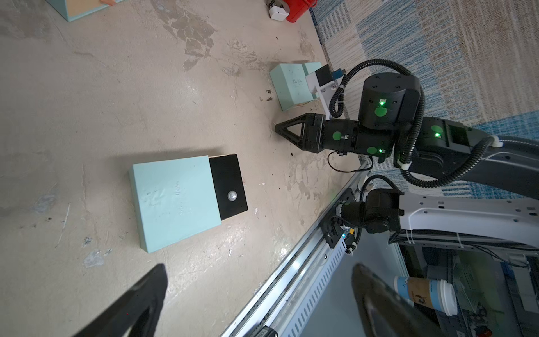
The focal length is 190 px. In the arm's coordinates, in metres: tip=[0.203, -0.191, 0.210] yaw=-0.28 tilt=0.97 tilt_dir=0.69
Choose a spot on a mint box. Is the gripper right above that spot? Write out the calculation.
Mint box: pixel (174, 200)
Going straight down, the gripper lands at: (172, 244)
Gap right in the image ≈ -0.004 m
Gap up in the image ≈ 0.045 m
Image right, in the arm's axes = (cos(yaw), sin(yaw)) = (cos(-0.28), sin(-0.28)) = (0.961, -0.276)
Image up, in the arm's axes = (-sin(yaw), cos(yaw)) = (0.276, 0.961)
Move = gap right × image right + gap up × image up = -0.004 × (0.961, -0.276) + 0.045 × (0.276, 0.961) = (0.009, 0.044) m
Goal = tip + move = (0.203, -0.191) + (0.009, 0.044) = (0.212, -0.147) m
Distance to move = √(0.009² + 0.044²) = 0.045 m
Lined up (within 0.02 m)? 0.045 ≥ 0.02, so no
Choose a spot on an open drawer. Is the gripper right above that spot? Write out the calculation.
Open drawer: pixel (226, 171)
Going straight down, the gripper lands at: (172, 244)
Gap right in the image ≈ 0.066 m
Gap up in the image ≈ 0.090 m
Image right, in the arm's axes = (cos(yaw), sin(yaw)) = (cos(-0.28), sin(-0.28)) = (0.961, -0.276)
Image up, in the arm's axes = (-sin(yaw), cos(yaw)) = (0.276, 0.961)
Move = gap right × image right + gap up × image up = 0.066 × (0.961, -0.276) + 0.090 × (0.276, 0.961) = (0.088, 0.068) m
Goal = tip + move = (0.203, -0.191) + (0.088, 0.068) = (0.291, -0.123) m
Distance to move = √(0.088² + 0.068²) = 0.111 m
Lined up (within 0.02 m)? 0.111 ≥ 0.02, so no
